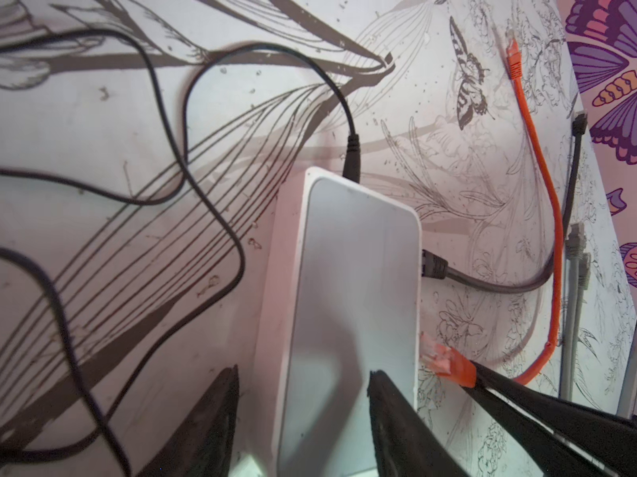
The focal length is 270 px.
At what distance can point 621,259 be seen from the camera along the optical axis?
0.471m

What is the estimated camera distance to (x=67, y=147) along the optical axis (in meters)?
0.076

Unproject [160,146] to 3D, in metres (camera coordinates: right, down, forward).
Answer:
(-0.056, -0.031, 0.091)

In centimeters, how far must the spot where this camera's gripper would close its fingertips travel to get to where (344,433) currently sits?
2.3

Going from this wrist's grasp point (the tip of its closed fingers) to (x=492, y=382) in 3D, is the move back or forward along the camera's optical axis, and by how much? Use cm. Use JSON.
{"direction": "forward", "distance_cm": 4.6}

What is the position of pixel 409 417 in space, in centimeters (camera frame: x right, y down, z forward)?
(2.3, 4.3, 7.1)

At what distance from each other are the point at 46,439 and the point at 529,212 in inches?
13.86

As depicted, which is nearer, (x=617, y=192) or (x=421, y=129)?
(x=421, y=129)

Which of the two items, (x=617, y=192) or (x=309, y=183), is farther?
(x=617, y=192)

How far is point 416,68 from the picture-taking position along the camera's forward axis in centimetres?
18.8

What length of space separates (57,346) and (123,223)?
0.118ft

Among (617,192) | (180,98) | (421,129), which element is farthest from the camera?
(617,192)

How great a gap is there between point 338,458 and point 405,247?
81 mm

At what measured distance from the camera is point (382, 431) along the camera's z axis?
83 millimetres

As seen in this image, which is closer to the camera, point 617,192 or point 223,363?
point 223,363

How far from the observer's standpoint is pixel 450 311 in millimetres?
181

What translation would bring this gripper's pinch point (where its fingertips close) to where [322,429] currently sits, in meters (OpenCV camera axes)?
(0.008, 0.011, -0.003)

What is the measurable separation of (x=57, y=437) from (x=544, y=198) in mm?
401

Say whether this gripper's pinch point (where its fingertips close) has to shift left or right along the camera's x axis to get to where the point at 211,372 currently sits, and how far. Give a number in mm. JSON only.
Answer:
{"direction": "left", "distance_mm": 31}

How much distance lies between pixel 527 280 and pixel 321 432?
0.820ft

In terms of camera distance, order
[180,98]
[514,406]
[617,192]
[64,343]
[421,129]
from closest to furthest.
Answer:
[64,343] < [180,98] < [514,406] < [421,129] < [617,192]

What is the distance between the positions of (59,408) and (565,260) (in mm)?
420

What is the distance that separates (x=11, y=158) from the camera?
0.225 ft

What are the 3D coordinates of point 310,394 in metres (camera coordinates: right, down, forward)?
(-0.003, 0.048, 0.090)

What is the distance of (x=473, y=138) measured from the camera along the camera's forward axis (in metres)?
0.224

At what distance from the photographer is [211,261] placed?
9.7cm

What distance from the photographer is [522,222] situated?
26.3 cm
